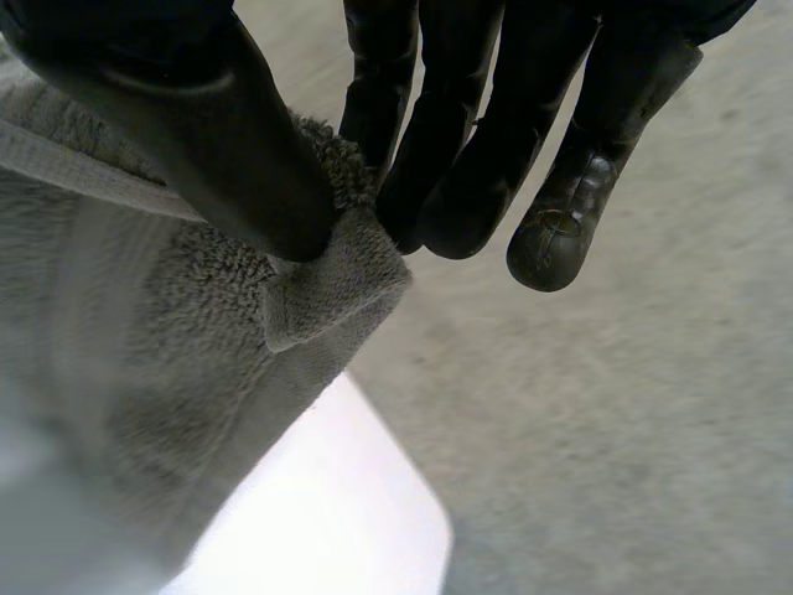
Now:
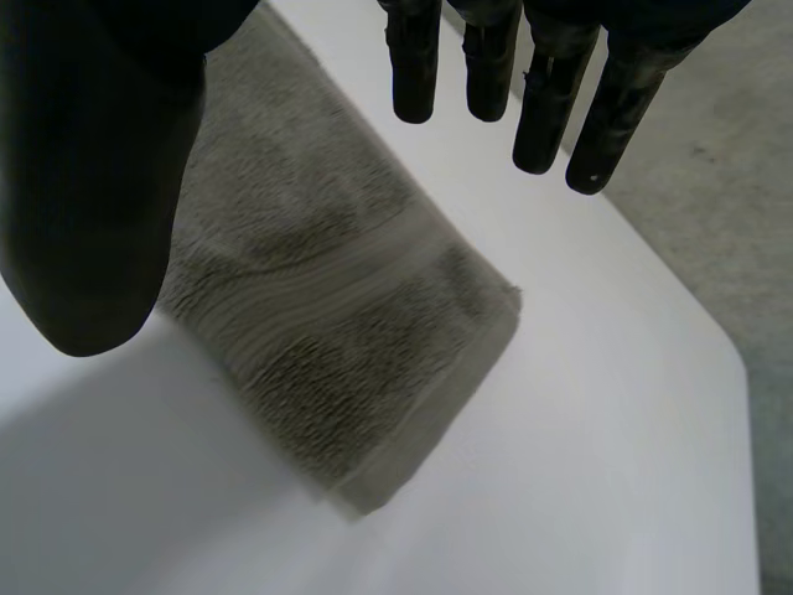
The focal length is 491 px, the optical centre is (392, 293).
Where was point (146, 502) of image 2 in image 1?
out of view
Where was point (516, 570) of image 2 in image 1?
out of view
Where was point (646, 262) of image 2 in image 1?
[378, 445]
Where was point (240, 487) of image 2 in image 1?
out of view
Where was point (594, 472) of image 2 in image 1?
out of view
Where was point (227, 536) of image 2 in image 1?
out of view
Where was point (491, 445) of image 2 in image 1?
out of view
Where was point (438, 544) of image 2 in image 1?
out of view
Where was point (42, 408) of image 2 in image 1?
out of view
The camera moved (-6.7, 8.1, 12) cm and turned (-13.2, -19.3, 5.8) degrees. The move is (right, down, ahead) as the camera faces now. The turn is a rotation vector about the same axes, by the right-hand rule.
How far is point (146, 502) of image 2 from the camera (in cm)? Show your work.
In image 1: out of view, so can't triangulate
Depth ≈ 16.0 cm
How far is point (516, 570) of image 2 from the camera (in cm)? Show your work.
In image 1: out of view, so can't triangulate
Depth ≈ 23.0 cm
